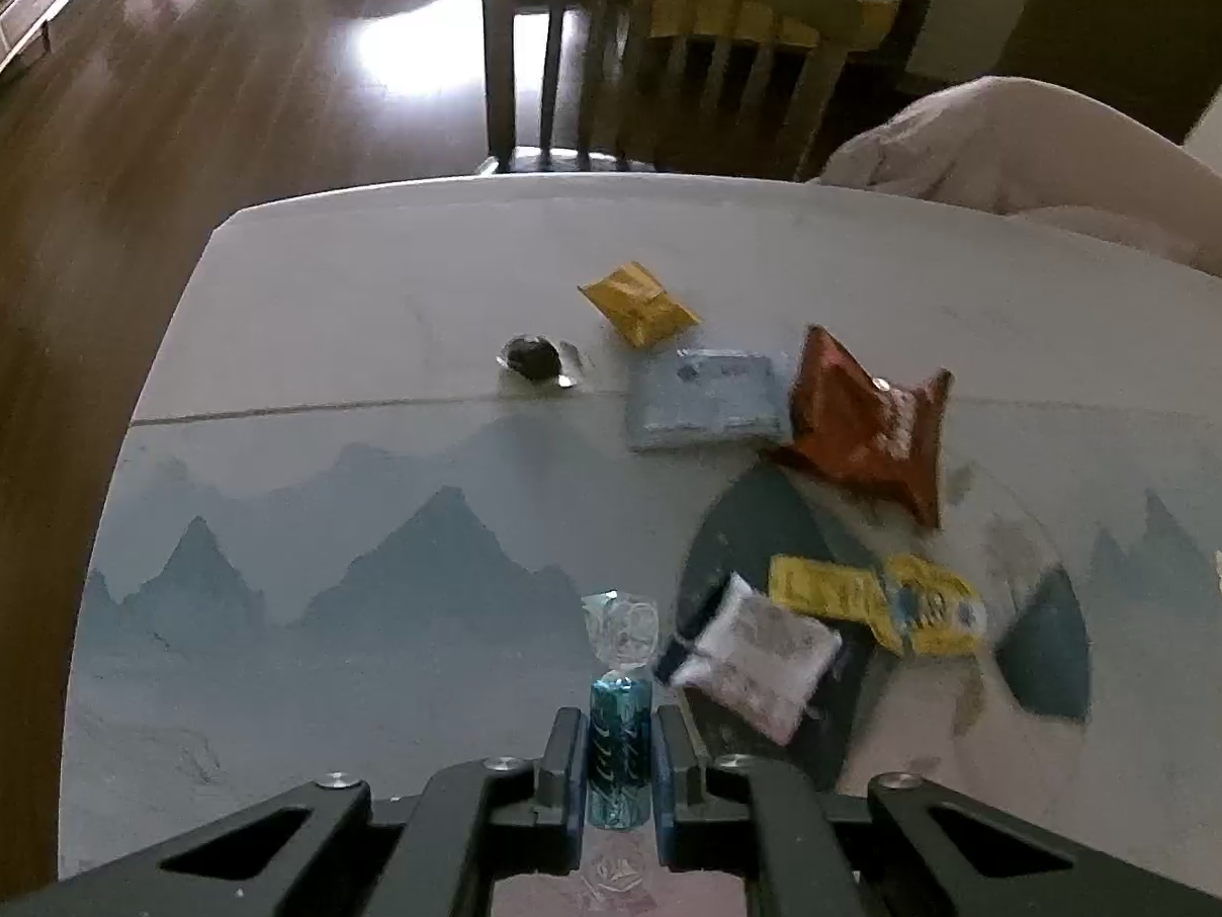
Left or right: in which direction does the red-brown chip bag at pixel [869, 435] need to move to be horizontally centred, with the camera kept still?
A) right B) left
B
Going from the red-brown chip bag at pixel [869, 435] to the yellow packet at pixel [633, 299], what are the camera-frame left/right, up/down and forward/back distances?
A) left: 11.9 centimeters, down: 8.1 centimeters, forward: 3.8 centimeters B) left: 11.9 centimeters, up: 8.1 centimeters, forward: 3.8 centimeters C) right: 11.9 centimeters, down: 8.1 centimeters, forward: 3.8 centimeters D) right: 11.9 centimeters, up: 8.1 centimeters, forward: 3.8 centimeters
B
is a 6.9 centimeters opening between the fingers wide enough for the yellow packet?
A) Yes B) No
A
